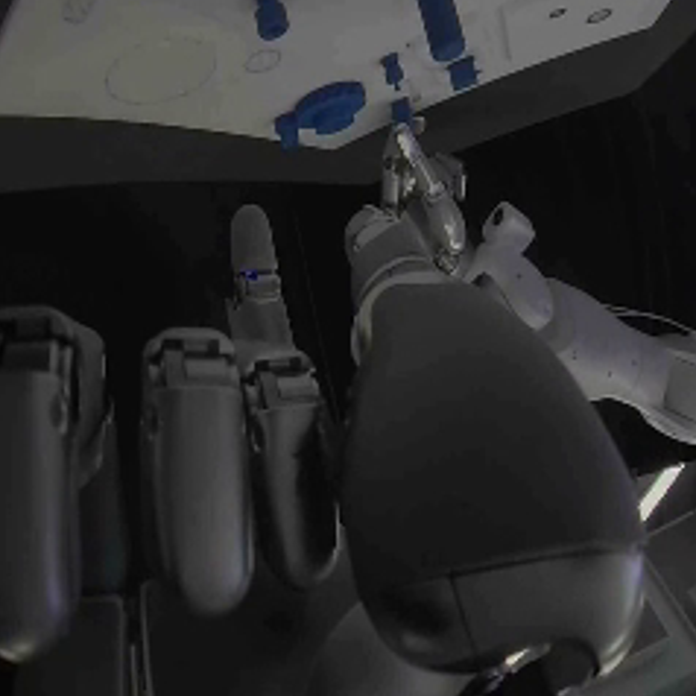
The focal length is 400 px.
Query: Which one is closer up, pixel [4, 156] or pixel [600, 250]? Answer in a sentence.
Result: The closer one is pixel [4, 156].
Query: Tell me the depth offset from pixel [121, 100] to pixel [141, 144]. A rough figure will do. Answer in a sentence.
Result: The gap is 7 cm.
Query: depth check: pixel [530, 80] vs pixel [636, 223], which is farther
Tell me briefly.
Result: Pixel [636, 223], by depth.
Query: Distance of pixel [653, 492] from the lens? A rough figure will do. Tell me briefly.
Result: About 147 cm from the camera.
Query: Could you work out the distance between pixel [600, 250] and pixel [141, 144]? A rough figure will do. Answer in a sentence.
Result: My estimate is 127 cm.
